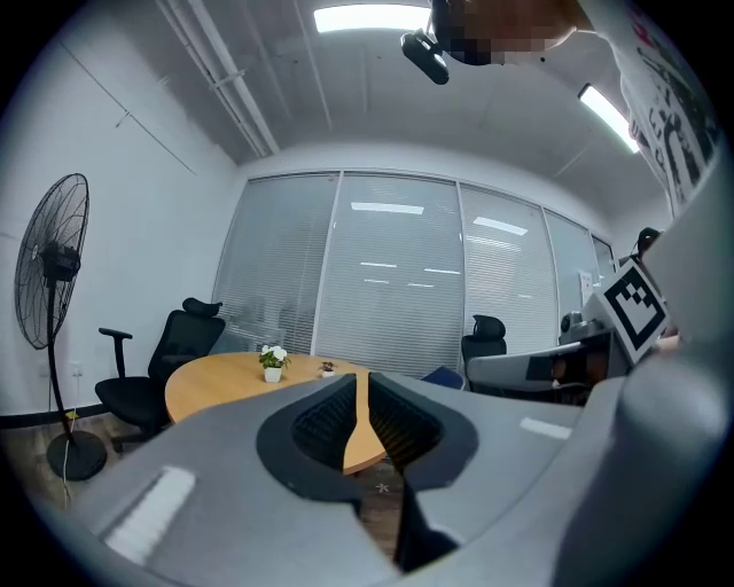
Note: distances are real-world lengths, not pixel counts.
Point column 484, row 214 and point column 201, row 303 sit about 2.59 metres from each other.
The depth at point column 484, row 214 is 1.33 metres.
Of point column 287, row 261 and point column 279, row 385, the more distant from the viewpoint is point column 287, row 261.
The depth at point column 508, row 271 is 1.24 metres.
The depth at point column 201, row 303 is 1.10 metres.
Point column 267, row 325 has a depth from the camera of 1.29 metres.
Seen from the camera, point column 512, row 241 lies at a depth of 1.27 metres.
